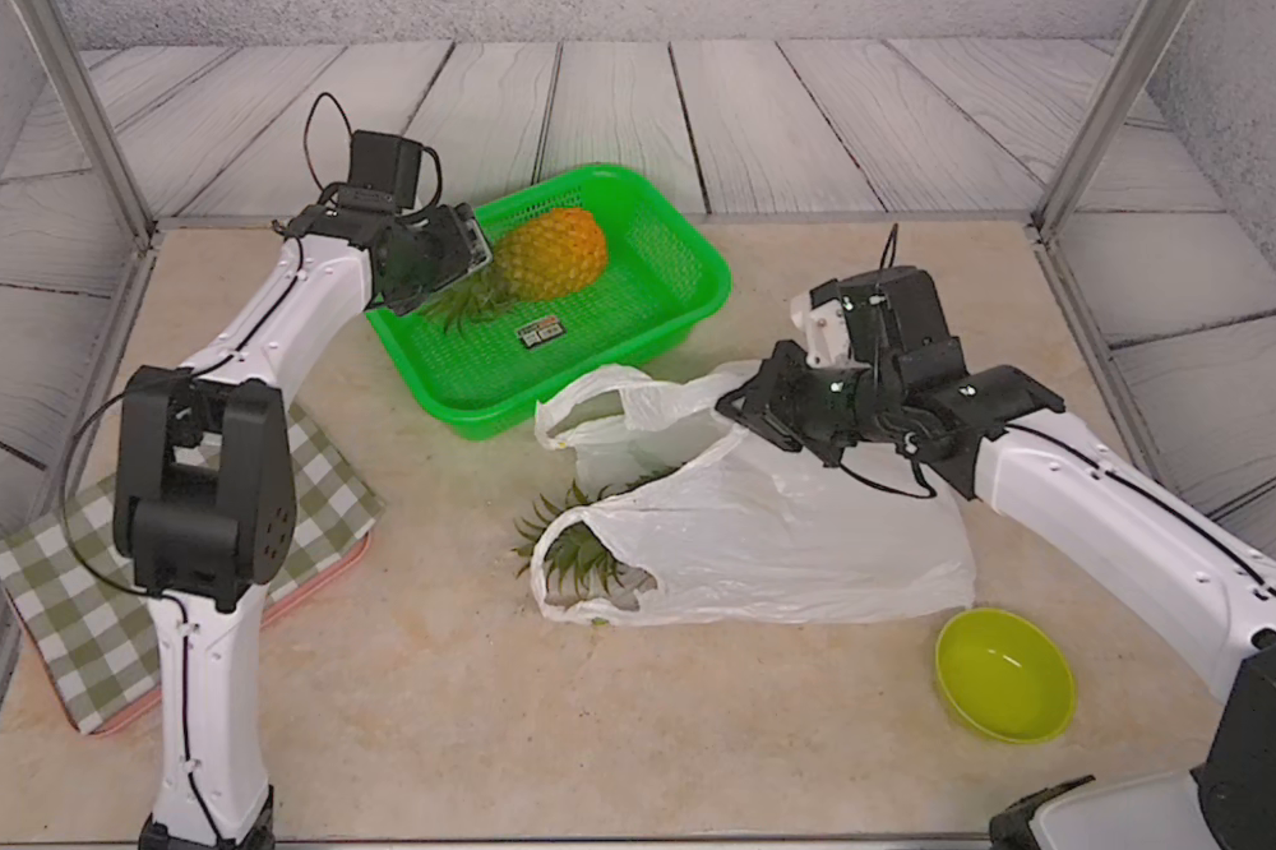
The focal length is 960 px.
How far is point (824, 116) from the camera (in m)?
1.16
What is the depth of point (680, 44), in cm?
108.8
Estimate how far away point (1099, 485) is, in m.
0.53
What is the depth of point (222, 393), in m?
0.58
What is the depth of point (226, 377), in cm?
58.1
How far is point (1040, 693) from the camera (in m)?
0.84
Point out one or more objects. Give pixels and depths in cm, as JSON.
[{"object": "lime green bowl", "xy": [1003, 677], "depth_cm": 85.4}]
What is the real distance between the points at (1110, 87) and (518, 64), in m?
0.68
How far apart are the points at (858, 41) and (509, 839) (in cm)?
87.7
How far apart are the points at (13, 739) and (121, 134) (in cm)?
67.0
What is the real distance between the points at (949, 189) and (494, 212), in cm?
59.5
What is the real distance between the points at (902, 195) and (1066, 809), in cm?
79.6
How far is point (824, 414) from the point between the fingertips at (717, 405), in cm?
13.2
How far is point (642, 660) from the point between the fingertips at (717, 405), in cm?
24.7
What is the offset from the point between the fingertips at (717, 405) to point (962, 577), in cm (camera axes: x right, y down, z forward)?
22.5, 15.8, 2.4
